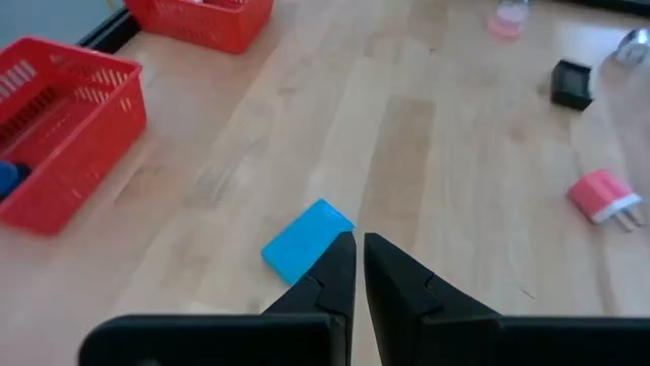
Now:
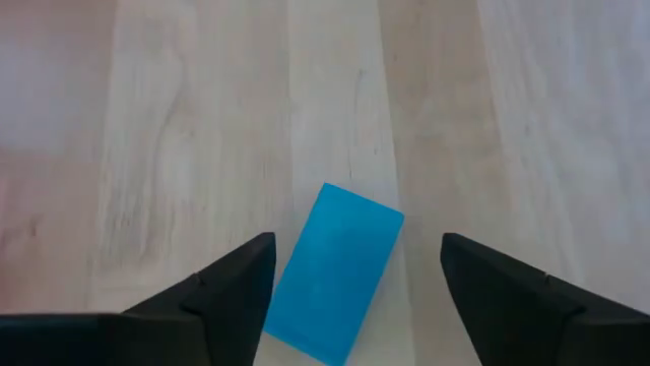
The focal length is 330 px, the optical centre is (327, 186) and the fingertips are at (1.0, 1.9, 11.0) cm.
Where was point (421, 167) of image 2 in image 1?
[374, 207]
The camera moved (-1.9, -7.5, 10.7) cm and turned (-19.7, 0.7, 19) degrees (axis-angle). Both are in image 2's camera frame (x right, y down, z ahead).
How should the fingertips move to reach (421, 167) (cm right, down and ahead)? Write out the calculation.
Match in image 1: (374, 207)
Lens distortion: small
Without the rotation = (374, 207) rotated by (19.7, -0.7, -19) degrees = (357, 76)
Parallax in y = 76 − 167 = -91 px
Pixels from centre = 76 − 186 = -110 px
Depth = (focal length × move down − pixels from centre × move ahead) / parallax = (330 × (-7.5) − (-110) × 10.7) / (-91) = (-2475 − (-1177)) / (-91) = -1298 / (-91) = 14.3 cm
Right of the camera = (x − centre x) × depth / focal length = (421 − 327) × 14.3 / 330 = 4.1 cm
Down from the camera = (y − centre y) × depth / focal length = (167 − 186) × 14.3 / 330 = -0.8 cm
From the fingertips = (right, down, depth) − fingertips = (4.1, -0.8, 14.3) − (1.0, 1.9, 11.0) = (3.1, -2.7, 3.3) cm
Between the fingers? no
